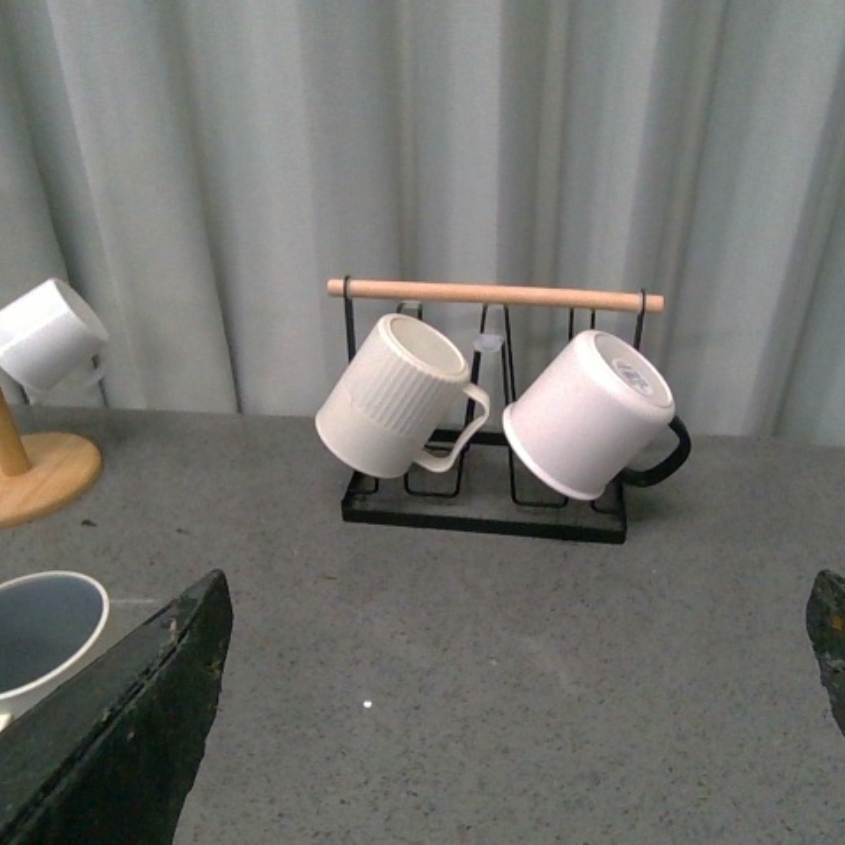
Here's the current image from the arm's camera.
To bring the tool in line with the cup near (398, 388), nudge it left.
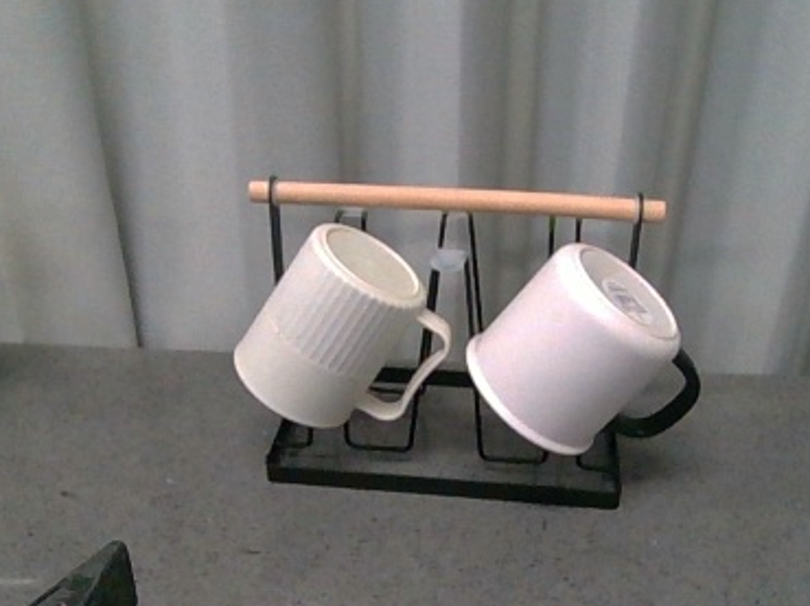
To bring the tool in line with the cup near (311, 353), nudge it left.
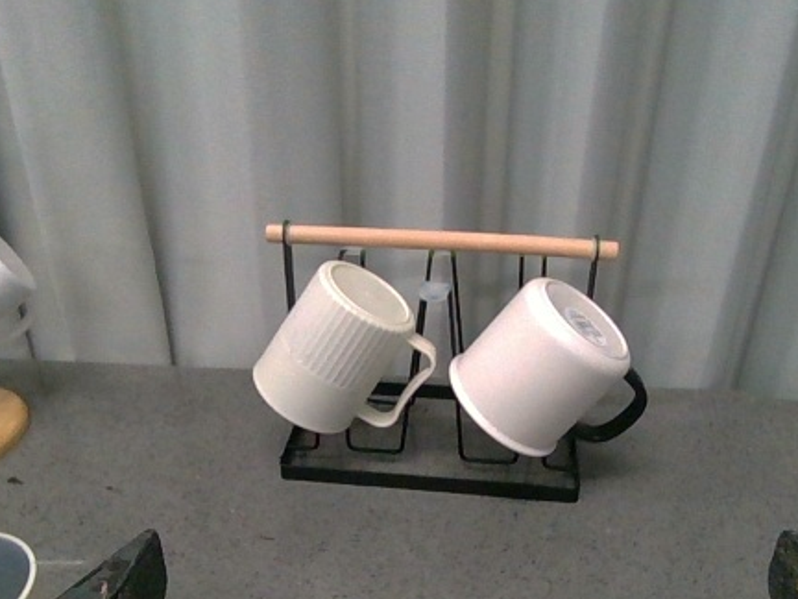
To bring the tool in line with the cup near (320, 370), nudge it left.
